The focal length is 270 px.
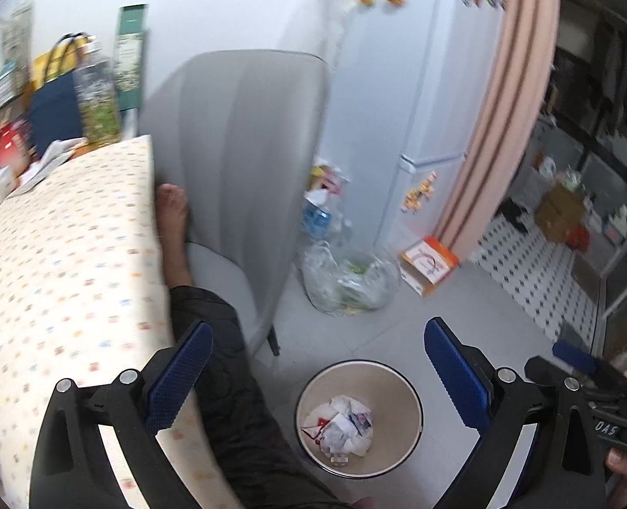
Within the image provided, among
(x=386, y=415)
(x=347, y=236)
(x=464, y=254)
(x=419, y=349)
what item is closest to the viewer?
(x=386, y=415)

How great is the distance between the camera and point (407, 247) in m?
1.19

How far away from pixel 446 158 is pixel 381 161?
0.889 feet

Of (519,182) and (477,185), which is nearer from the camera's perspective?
(477,185)

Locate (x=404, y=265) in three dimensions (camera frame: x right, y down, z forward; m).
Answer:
(0.421, 0.051, 1.184)

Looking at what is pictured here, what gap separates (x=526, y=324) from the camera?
107.0 centimetres

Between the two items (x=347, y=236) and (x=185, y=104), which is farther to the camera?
(x=347, y=236)

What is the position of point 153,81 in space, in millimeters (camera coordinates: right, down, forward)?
(-541, -574, 637)

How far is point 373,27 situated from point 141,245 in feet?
3.02

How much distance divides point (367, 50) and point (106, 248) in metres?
0.93

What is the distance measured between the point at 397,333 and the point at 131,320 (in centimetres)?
100.7

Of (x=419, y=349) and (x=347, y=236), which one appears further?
(x=347, y=236)

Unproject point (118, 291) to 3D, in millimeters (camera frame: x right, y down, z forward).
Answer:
(-167, 33, 184)

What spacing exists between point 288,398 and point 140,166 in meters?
0.79

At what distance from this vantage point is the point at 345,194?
1.12 metres

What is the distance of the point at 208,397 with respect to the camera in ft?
0.97

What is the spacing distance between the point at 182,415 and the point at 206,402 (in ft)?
0.55

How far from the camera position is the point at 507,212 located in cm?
183.8

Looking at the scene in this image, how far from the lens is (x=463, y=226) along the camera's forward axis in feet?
3.77

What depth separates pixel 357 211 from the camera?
3.628 feet

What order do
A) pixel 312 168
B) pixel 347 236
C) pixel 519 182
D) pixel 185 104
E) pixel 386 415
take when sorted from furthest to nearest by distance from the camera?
1. pixel 519 182
2. pixel 347 236
3. pixel 386 415
4. pixel 185 104
5. pixel 312 168

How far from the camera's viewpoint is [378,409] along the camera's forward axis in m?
0.58

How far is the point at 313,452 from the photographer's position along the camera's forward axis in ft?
1.73
